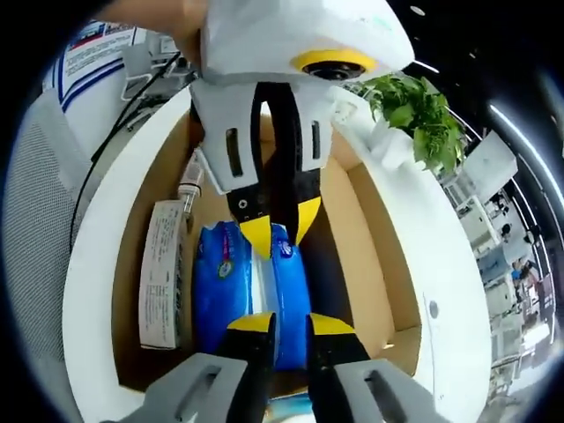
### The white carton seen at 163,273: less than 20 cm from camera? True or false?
True.

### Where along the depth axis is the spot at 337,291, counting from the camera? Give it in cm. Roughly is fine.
Approximately 13 cm.

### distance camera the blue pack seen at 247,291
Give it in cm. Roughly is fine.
Approximately 12 cm.

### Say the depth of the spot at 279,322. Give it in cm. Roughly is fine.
Approximately 12 cm.

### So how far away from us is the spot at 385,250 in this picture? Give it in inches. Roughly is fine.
Approximately 10 in.

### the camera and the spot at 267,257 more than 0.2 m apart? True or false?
False.

